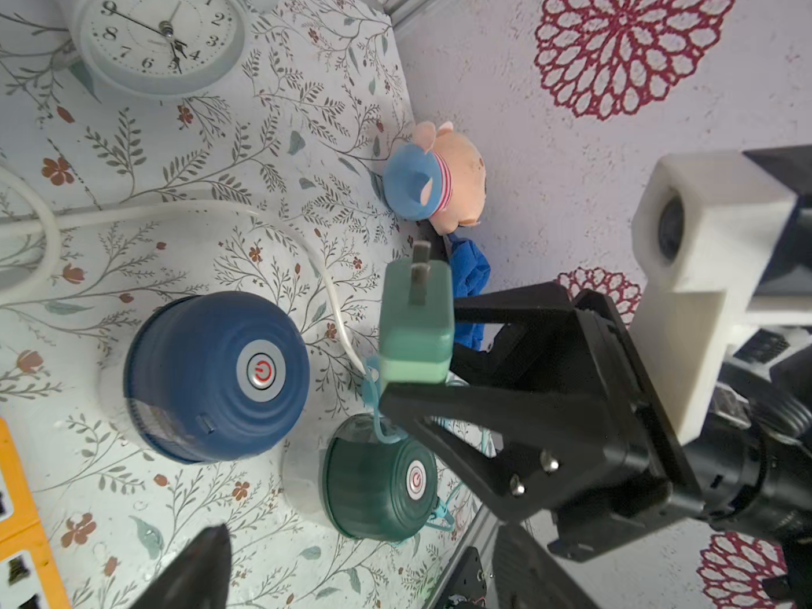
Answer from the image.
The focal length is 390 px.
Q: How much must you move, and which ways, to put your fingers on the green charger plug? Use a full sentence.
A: Relative to the gripper's fingertips, the green charger plug is positioned 1.6 centimetres right, 2.7 centimetres up and 6.6 centimetres forward.
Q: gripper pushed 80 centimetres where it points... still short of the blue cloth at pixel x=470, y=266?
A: No.
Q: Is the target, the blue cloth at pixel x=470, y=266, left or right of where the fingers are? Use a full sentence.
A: The side of the gripper that the blue cloth at pixel x=470, y=266 is on is the right.
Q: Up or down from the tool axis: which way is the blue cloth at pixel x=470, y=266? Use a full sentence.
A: In the gripper's frame, the vertical direction toward the blue cloth at pixel x=470, y=266 is down.
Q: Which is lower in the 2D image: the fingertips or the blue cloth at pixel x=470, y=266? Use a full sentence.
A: The fingertips are lower in the 2D image.
